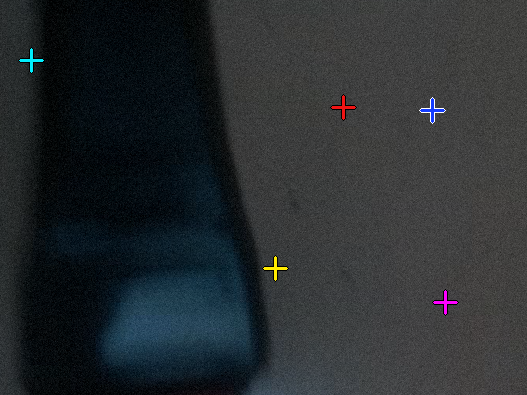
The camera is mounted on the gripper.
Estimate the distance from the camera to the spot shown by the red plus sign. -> 29.2 centimeters
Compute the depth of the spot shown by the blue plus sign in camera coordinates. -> 29.5 centimeters
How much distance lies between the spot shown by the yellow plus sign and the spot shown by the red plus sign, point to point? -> 5.6 centimeters
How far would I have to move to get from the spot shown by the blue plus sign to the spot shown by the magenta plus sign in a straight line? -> 6.1 centimeters
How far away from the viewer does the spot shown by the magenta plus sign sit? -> 27.1 centimeters
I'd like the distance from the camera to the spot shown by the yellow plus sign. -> 26.9 centimeters
